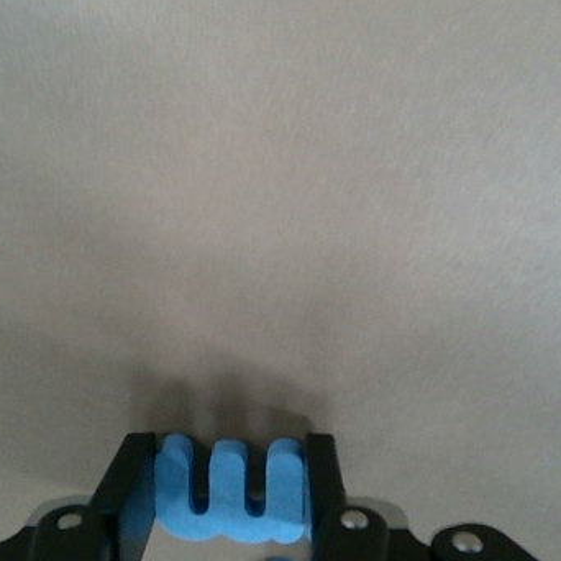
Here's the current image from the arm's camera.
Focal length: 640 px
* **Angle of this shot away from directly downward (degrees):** 13
